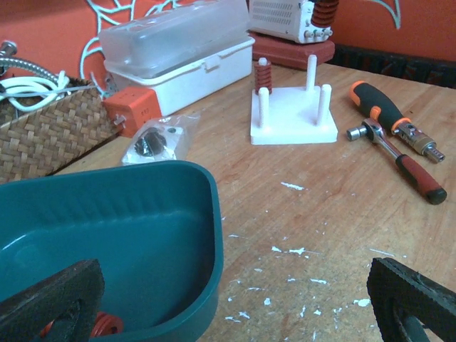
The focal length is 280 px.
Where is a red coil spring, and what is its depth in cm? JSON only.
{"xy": [326, 13], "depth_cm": 32.4}
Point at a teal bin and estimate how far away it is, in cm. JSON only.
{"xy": [146, 219], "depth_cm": 30.0}
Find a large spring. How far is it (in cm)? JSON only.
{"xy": [263, 78], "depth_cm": 46.3}
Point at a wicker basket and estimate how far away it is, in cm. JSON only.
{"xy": [48, 137], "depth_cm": 35.4}
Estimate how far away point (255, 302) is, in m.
0.225
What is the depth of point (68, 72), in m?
0.512
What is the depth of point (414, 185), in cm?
30.6
